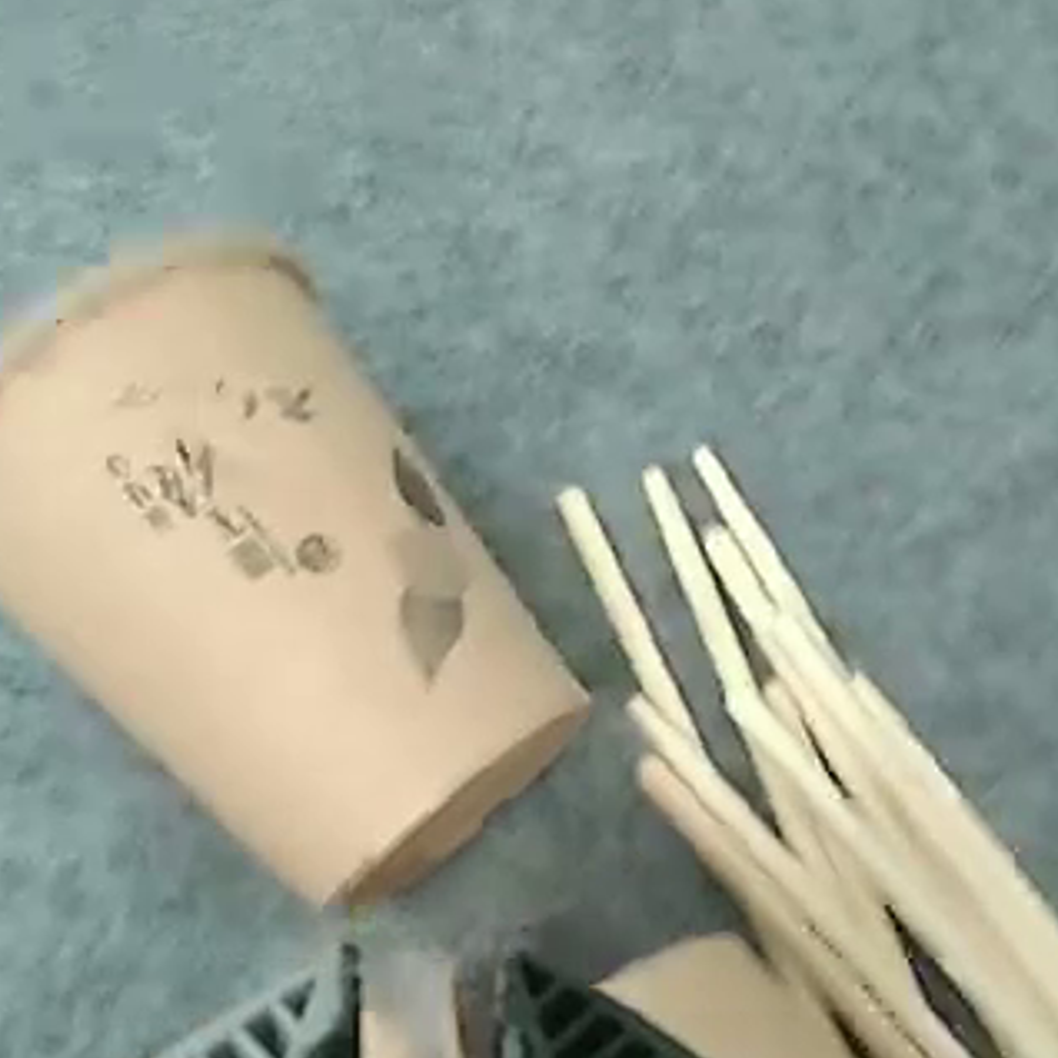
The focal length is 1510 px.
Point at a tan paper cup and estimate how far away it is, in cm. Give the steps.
Position in the image: (171, 470)
Opposite edges: (111, 713), (398, 426)
Size in the image = sqrt((398 - 111)^2 + (713 - 426)^2) = 406 px
True size: about 5.6 cm
Distance = focal length * true size / size in the image = 1510 * 5.6 / 406 = 20.8 cm
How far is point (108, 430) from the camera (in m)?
0.194
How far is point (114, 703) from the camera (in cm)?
20.9
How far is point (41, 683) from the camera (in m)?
0.256
